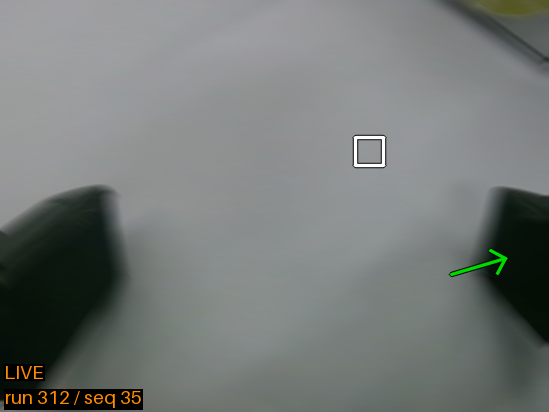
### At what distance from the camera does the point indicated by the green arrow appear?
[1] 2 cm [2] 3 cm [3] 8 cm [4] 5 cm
3

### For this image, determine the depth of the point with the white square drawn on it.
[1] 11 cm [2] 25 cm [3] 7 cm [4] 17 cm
1

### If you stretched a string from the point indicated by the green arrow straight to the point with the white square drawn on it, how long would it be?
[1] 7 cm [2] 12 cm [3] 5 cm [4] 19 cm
3

